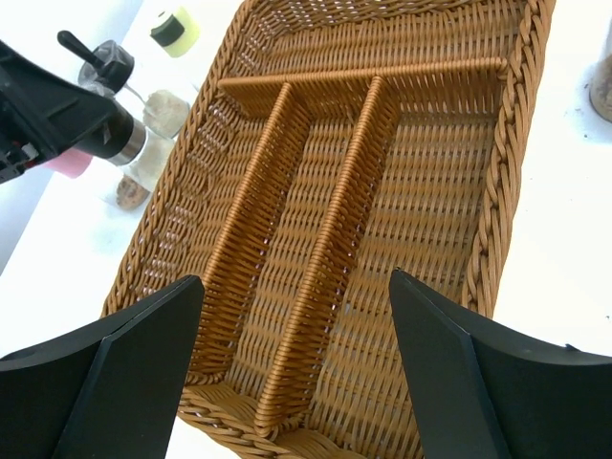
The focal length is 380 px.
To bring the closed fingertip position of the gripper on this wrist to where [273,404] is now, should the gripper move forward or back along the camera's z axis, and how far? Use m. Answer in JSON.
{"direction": "forward", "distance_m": 0.071}

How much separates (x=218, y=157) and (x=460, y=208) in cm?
24.3

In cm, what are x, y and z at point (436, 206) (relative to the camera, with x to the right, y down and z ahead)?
(9.3, -1.9, 27.2)

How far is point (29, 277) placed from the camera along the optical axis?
0.526 metres

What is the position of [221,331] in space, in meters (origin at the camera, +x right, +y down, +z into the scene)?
(-0.068, 0.078, 0.297)

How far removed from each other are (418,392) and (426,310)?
0.028 meters

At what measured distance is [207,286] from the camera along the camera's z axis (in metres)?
0.278

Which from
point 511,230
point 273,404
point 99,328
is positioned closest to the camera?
point 99,328

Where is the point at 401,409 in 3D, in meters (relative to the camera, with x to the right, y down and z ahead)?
(0.058, 0.110, 0.233)

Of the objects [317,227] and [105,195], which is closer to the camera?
[317,227]

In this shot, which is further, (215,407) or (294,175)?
(294,175)

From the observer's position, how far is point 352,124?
0.331m

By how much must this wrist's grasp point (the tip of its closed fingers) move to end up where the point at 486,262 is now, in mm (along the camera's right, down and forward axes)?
(97, -4, 44)

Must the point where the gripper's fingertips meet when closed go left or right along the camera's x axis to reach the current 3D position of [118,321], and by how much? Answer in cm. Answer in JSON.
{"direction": "left", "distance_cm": 4.3}

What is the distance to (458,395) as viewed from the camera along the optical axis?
0.264 ft

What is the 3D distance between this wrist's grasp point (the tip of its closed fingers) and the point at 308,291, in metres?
0.089

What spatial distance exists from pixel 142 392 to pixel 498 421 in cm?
8.2

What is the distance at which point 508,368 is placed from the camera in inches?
2.37

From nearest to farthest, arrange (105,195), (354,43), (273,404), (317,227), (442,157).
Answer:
(273,404), (442,157), (317,227), (354,43), (105,195)

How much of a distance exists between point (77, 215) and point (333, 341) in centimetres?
43.5

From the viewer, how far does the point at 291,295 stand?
0.986ft

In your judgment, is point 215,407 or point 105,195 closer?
point 215,407

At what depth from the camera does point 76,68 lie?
662 mm

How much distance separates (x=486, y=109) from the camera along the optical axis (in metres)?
0.268

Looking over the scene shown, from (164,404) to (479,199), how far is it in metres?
0.232

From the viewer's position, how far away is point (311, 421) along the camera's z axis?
25.4cm

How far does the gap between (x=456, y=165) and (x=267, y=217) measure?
0.155 m
